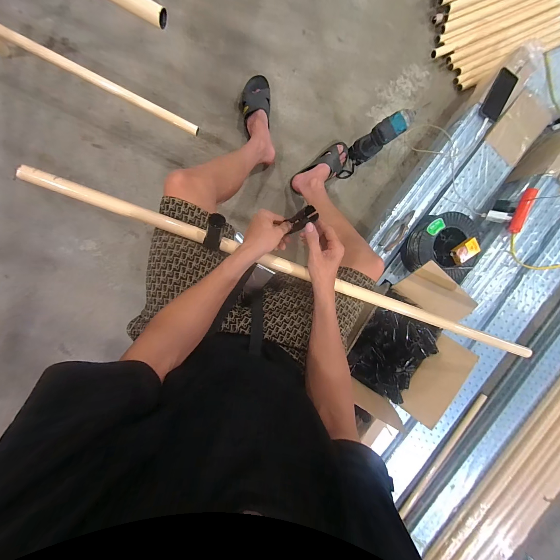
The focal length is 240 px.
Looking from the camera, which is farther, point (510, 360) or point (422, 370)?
point (510, 360)

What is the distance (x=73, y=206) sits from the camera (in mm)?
799

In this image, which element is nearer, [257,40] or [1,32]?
[1,32]

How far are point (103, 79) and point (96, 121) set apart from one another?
15.7cm

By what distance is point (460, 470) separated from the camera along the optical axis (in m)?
1.133

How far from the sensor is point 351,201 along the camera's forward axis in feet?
3.182

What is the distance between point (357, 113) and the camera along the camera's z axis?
3.038ft

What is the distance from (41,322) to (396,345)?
1.204 m

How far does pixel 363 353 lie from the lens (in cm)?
80.4

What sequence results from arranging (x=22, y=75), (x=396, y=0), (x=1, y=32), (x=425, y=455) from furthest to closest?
(x=425, y=455) > (x=396, y=0) > (x=22, y=75) > (x=1, y=32)

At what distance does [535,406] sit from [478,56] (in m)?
1.507

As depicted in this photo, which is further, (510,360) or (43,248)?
(510,360)

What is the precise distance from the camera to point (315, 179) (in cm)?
81.9

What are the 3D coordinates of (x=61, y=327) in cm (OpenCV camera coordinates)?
(-75.9, 16.5, 84.6)

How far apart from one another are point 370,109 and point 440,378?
40.25 inches

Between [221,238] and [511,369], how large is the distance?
148.4 cm

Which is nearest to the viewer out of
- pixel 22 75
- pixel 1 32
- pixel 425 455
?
pixel 1 32

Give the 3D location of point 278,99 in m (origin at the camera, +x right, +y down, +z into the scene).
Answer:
(-0.006, -0.651, 0.877)

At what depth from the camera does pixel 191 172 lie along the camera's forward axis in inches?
20.59

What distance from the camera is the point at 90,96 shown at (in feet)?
2.515

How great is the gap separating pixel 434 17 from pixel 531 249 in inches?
38.33

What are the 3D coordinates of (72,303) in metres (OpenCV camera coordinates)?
(-0.718, 0.080, 0.843)

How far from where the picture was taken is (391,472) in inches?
42.07
